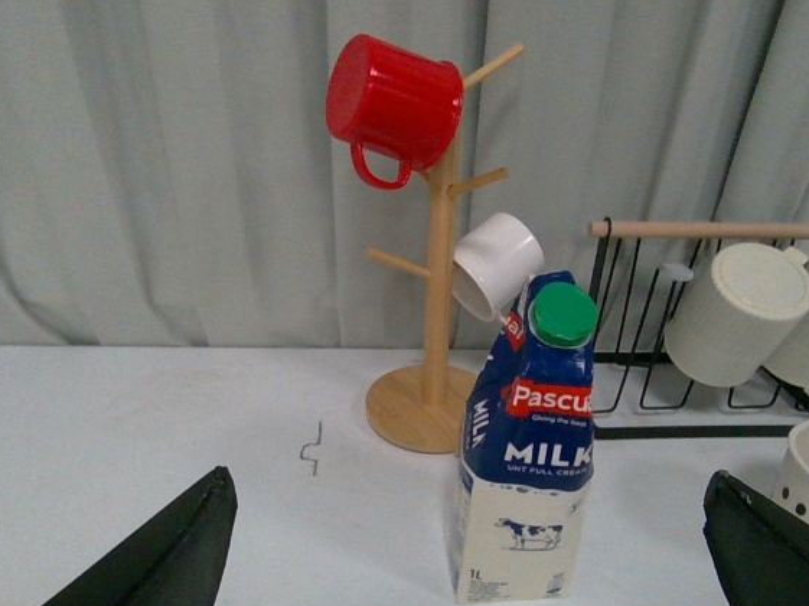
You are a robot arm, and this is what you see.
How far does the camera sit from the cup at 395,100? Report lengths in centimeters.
35.3 centimetres
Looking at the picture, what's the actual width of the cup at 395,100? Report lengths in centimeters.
8.8 centimetres
